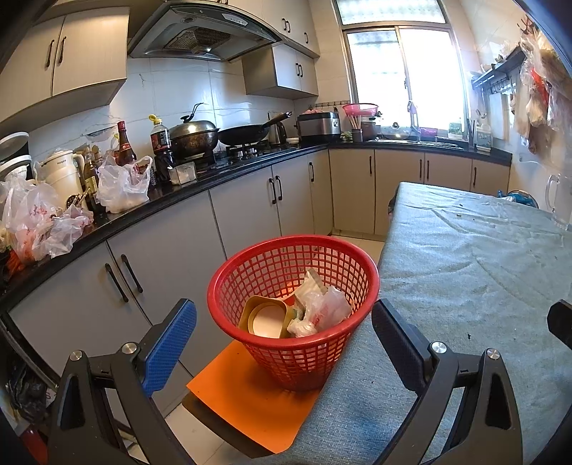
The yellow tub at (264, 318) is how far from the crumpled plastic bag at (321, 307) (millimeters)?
I'd say 94 millimeters.
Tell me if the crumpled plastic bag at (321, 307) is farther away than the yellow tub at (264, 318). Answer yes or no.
no
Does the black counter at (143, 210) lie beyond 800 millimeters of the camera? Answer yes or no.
no
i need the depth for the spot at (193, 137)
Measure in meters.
Looks like 0.829 meters.
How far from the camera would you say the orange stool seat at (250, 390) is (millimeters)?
Somewhere near 286 millimeters.
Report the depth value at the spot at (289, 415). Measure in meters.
0.243 meters or so.
